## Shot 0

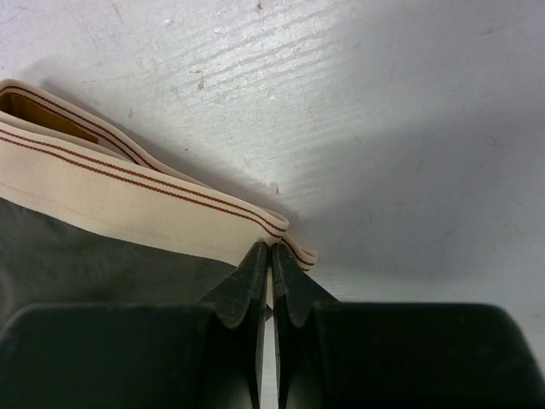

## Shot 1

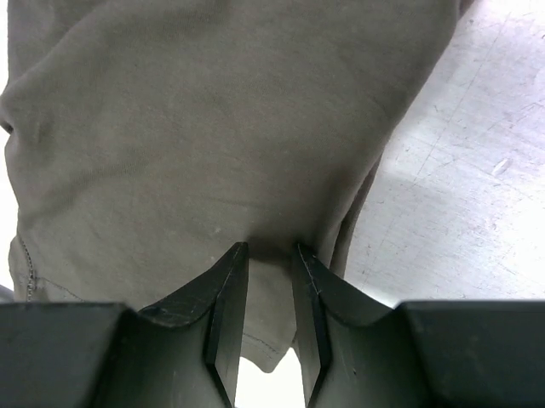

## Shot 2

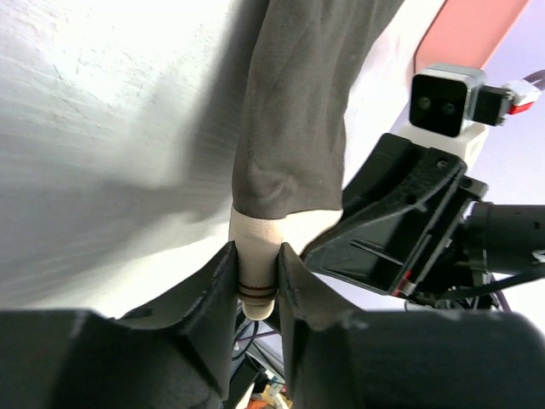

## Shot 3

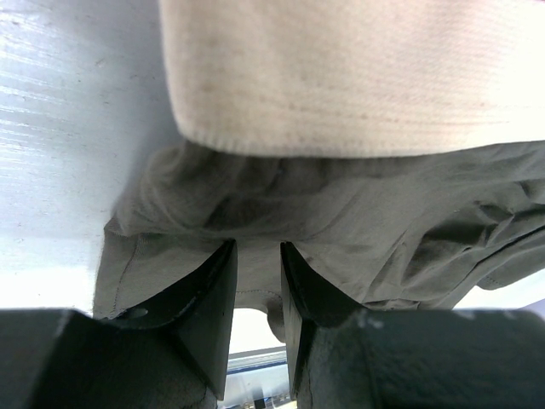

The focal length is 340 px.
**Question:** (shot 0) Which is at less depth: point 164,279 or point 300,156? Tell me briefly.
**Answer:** Point 300,156, by the look of it.

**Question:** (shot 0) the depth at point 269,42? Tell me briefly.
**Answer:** 0.122 metres or so.

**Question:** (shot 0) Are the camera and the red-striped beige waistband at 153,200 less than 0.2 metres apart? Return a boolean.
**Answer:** true

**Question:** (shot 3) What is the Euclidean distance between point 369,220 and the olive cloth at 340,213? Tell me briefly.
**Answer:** Looks like 0.018 metres.

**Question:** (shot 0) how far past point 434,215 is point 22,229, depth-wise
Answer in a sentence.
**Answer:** Point 22,229 is 0.053 metres farther back.

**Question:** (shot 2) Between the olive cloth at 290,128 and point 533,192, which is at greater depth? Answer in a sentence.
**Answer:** The more distant is point 533,192.

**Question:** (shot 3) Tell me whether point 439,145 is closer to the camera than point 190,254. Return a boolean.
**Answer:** true

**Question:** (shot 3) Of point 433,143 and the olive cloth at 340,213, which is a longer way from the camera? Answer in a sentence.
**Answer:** That would be the olive cloth at 340,213.

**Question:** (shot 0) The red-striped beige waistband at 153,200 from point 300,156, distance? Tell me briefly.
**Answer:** Around 0.068 metres.

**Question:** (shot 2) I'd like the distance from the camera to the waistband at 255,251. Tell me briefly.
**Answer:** 0.130 metres from the camera.

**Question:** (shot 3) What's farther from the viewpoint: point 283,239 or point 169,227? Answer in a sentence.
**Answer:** Point 283,239 is further.

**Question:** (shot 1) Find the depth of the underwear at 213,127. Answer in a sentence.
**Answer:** It's roughly 0.129 metres from the lens.

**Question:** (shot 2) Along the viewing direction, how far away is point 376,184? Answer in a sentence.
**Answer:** It's about 0.224 metres away.

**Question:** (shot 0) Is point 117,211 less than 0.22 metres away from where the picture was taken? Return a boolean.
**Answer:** true

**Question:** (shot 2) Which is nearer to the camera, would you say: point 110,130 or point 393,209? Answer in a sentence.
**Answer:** Point 110,130 is closer.

